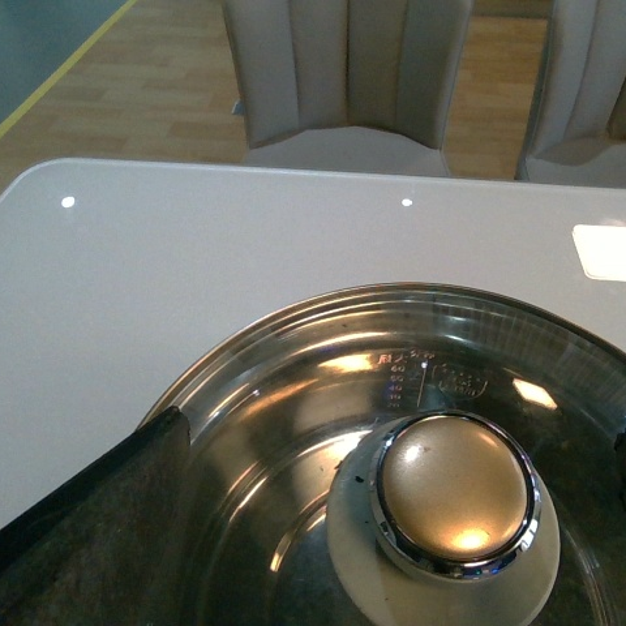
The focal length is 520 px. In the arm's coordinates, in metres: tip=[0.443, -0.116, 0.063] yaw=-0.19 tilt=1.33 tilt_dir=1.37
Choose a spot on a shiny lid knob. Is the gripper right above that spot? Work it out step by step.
Shiny lid knob: pixel (458, 493)
Spot straight below the gripper: (382, 513)
Gap right in the picture: about 0.018 m
Gap up in the picture: about 0.005 m
Picture right, in the arm's axes = (cos(yaw), sin(yaw)) = (cos(-0.19), sin(-0.19)) = (0.982, -0.189)
Picture up, in the arm's axes = (-sin(yaw), cos(yaw)) = (0.189, 0.982)
Move = gap right * picture right + gap up * picture up = 0.018 * (0.982, -0.189) + 0.005 * (0.189, 0.982) = (0.019, 0.002) m
Goal = tip + move = (0.443, -0.116) + (0.019, 0.002) = (0.462, -0.114) m
Length of the move = sqrt(0.019^2 + 0.002^2) = 0.019 m
Lined up (within 0.02 m)? 0.019 < 0.02, so yes
